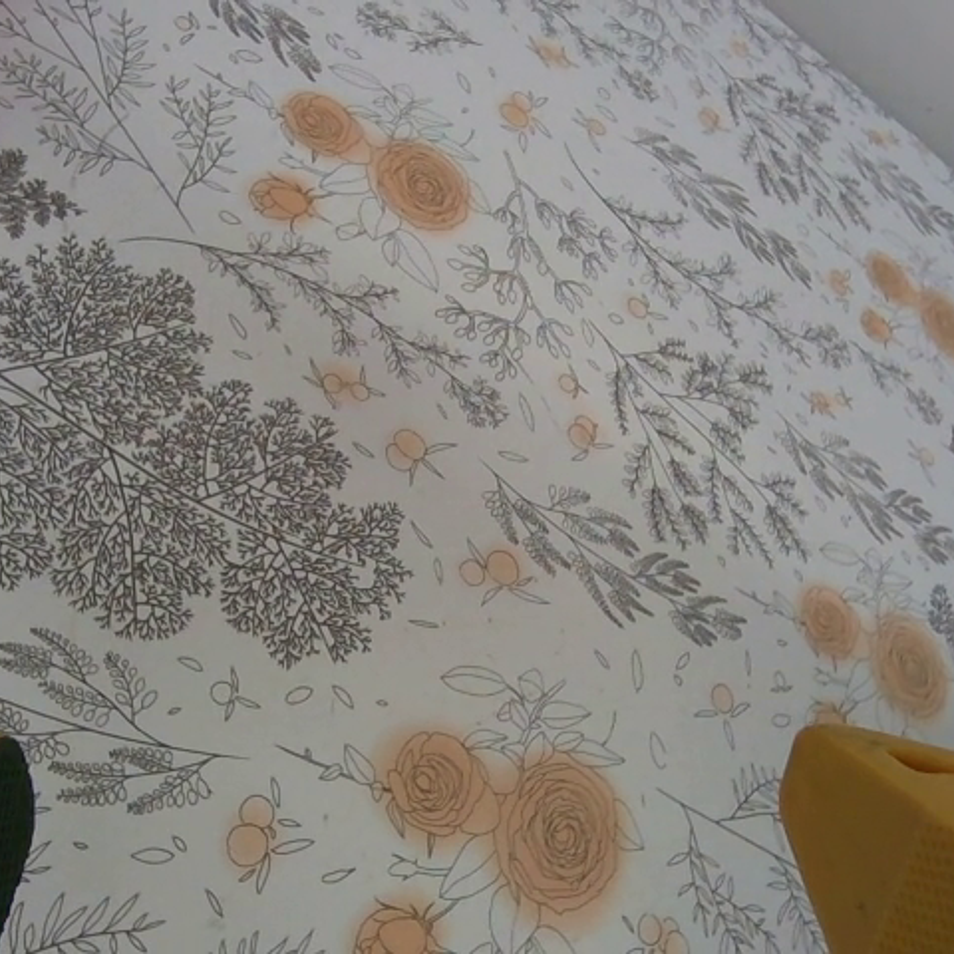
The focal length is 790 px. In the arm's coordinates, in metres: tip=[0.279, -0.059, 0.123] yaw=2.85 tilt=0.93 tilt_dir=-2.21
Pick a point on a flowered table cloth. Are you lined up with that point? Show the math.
Flowered table cloth: pixel (392, 428)
Going straight down, the gripper lands at: (211, 795)
Gap right in the picture ≈ 0.047 m
Gap up in the picture ≈ 0.107 m
Picture right, in the arm's axes = (cos(yaw), sin(yaw)) = (cos(2.85), sin(2.85)) = (-0.958, 0.287)
Picture up, in the arm's axes = (-sin(yaw), cos(yaw)) = (-0.287, -0.958)
Move = gap right × picture right + gap up × picture up = 0.047 × (-0.958, 0.287) + 0.107 × (-0.287, -0.958) = (-0.076, -0.089) m
Target = tip + move = (0.279, -0.059) + (-0.076, -0.089) = (0.203, -0.148) m
Distance to move = √((-0.076)² + (-0.089)²) = 0.117 m
Lined up (within 0.02 m)? 0.117 ≥ 0.02, so no
